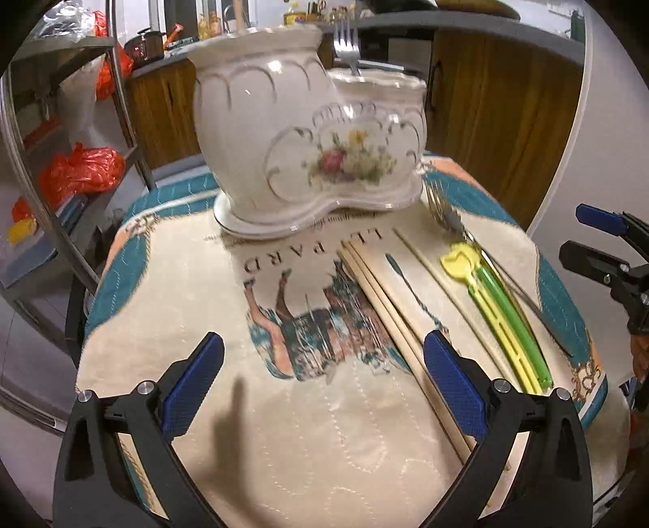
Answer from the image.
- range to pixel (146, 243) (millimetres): 192
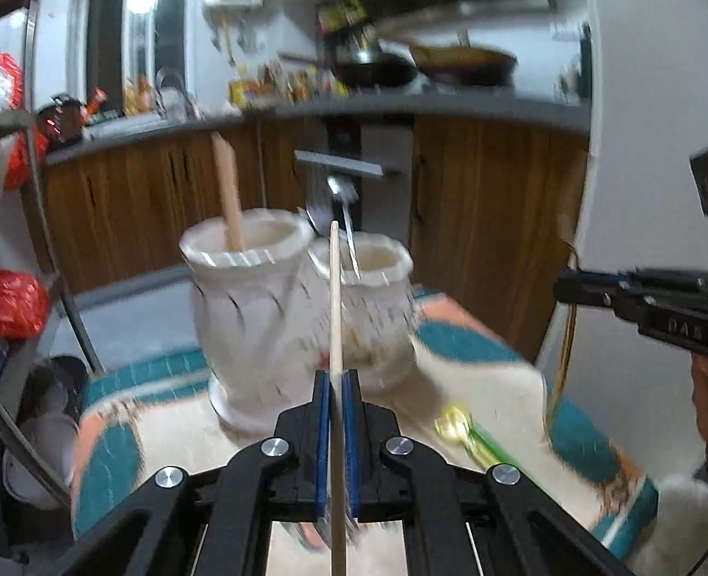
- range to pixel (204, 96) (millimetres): 1657
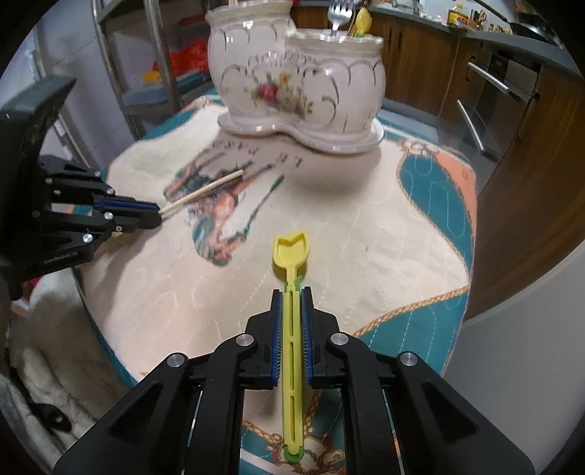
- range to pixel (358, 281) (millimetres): 137
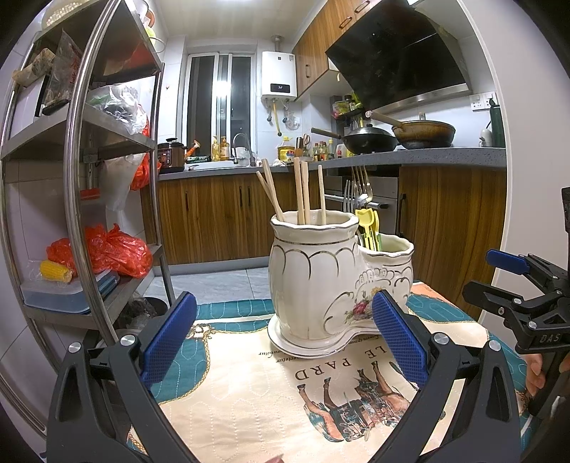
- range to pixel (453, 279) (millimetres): 453
